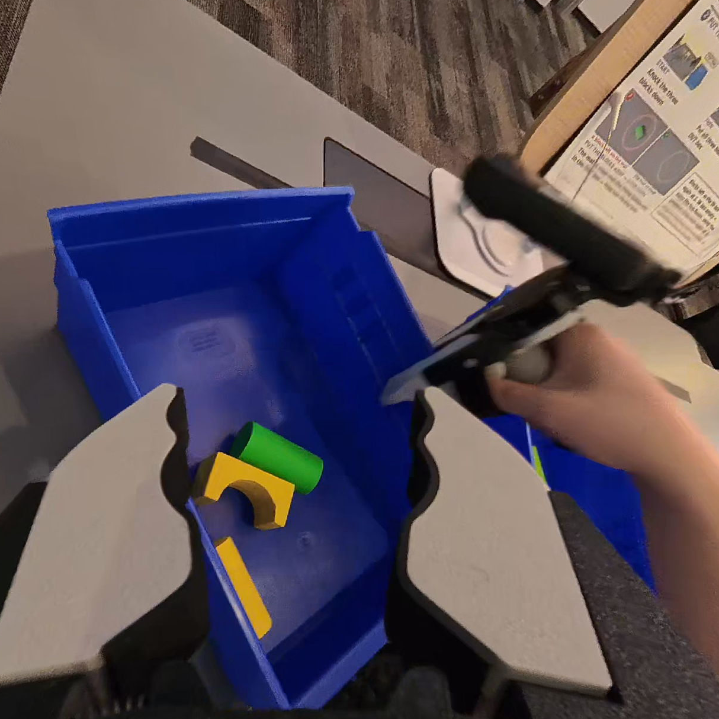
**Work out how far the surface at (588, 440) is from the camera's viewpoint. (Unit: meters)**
0.286 meters

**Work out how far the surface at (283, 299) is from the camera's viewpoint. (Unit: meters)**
0.417 meters

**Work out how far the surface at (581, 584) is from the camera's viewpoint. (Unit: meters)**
0.073 meters

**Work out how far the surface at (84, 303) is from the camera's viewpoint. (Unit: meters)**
0.216 meters

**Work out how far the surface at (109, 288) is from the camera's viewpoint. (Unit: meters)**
0.288 meters

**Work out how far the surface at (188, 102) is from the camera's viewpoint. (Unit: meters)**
0.436 meters

